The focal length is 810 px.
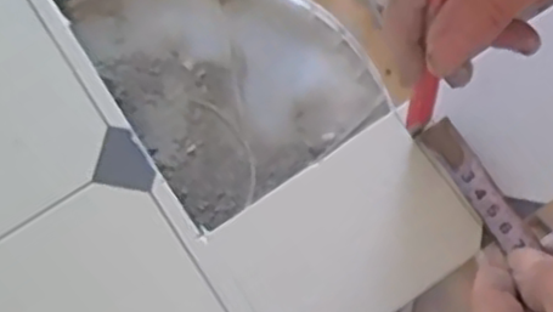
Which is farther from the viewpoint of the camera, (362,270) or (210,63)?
(210,63)

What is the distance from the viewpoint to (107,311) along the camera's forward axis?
0.387 meters

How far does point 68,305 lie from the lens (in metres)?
0.389

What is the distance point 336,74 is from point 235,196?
0.083m

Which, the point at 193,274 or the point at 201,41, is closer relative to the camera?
the point at 193,274

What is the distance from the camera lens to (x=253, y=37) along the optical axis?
438 millimetres

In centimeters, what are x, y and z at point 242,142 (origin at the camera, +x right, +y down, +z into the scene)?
(-1.7, -0.7, 42.2)

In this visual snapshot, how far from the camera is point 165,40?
44.4cm

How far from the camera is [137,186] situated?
0.400 metres

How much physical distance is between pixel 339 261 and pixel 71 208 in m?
0.132

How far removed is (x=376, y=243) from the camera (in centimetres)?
38.2

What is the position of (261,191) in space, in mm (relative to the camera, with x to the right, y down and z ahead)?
(-7, 18, 413)

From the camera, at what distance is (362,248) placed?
38.1 centimetres

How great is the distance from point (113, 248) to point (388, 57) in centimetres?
47.2

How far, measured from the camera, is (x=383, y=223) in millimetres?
384

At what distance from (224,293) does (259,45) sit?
135 mm

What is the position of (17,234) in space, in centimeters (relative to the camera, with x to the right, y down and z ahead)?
(-12.2, 3.7, 40.0)

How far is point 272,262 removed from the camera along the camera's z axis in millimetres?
385

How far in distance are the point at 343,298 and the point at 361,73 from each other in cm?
12.2

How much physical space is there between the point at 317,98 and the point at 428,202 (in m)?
0.082
